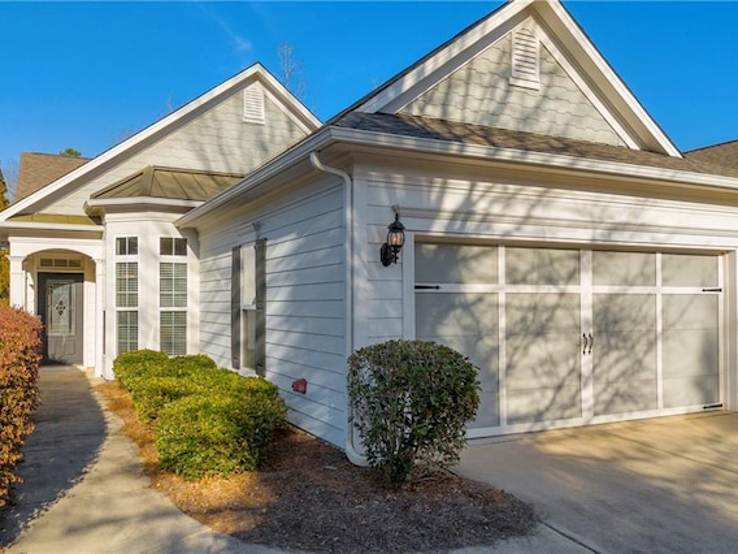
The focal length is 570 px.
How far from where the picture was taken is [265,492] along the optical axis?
14.8 feet

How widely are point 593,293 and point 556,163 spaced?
1802 millimetres

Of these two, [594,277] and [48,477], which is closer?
[48,477]

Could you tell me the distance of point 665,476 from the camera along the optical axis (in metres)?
4.92

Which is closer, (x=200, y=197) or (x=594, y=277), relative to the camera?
(x=594, y=277)

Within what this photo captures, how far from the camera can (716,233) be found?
24.5ft

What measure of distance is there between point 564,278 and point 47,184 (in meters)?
12.1

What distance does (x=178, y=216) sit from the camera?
10.9 m

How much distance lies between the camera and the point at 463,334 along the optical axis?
5.99 m

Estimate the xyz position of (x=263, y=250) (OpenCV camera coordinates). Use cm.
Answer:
(-143, -36, 768)

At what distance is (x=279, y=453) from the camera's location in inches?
226

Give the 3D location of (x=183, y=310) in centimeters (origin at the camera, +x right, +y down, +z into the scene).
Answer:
(-355, 64, 1088)

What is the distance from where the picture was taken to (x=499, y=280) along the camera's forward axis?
6.21 meters

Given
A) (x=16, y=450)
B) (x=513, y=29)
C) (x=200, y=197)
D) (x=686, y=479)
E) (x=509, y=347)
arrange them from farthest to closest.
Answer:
(x=200, y=197) > (x=513, y=29) > (x=509, y=347) > (x=686, y=479) > (x=16, y=450)

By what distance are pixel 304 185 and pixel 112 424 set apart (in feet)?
13.4

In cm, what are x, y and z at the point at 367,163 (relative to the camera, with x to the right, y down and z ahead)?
(-2, -107, 536)

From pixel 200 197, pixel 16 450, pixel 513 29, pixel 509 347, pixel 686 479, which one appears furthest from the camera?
pixel 200 197

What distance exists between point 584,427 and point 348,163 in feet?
13.5

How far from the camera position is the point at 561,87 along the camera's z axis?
781cm

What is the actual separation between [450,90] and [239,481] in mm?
5091

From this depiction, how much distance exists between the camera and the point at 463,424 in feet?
14.2

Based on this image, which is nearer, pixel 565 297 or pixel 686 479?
pixel 686 479

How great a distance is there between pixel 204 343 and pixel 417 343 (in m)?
7.09
